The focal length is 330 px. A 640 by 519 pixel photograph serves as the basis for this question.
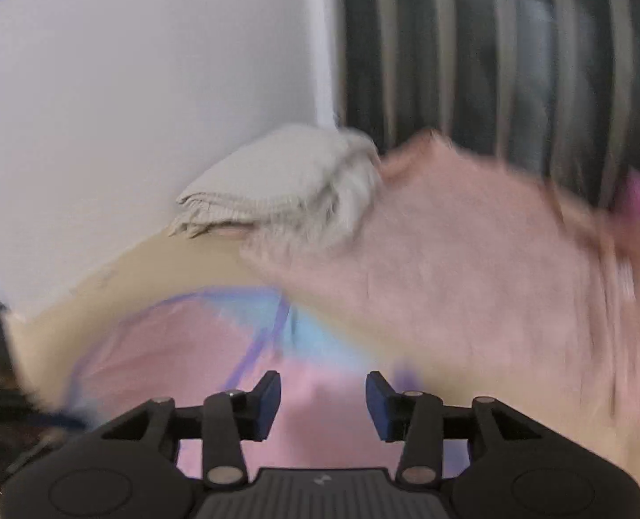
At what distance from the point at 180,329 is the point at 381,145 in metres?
0.676

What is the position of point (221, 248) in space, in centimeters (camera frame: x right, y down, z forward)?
(-15.2, -2.0, 49.9)

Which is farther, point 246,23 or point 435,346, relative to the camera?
point 246,23

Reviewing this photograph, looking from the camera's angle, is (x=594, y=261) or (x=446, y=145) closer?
(x=594, y=261)

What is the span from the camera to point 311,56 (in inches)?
32.10

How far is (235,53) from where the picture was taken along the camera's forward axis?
61.3 cm

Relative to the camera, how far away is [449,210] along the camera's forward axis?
56.7 cm

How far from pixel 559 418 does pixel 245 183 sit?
511mm

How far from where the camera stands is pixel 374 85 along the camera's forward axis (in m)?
0.768

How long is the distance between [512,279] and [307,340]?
277 mm

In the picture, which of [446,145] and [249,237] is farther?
[446,145]

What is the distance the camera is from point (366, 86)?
78.5 cm

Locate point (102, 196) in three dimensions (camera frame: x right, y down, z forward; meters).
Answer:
(-0.370, -0.120, 0.471)

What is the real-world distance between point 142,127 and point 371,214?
438mm

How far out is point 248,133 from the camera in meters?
0.724

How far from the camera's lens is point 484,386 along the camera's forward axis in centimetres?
25.0

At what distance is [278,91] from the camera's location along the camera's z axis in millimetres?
762

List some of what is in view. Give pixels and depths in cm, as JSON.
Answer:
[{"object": "pink cloth", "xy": [182, 347], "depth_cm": 31.4}]
